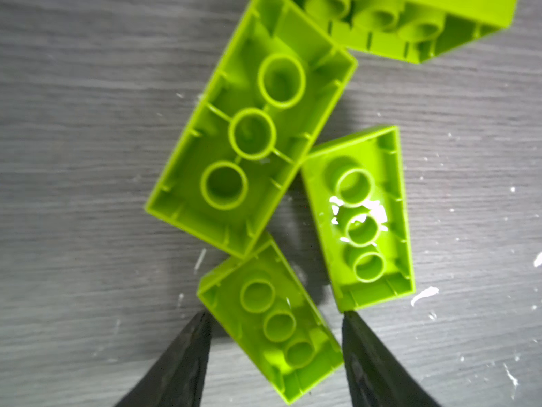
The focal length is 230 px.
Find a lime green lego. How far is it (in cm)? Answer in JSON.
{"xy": [252, 293], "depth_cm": 8.6}
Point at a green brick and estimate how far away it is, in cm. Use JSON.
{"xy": [284, 71], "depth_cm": 6.6}
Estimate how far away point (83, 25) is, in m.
0.07
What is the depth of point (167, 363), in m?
0.07
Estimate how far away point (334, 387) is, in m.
0.12
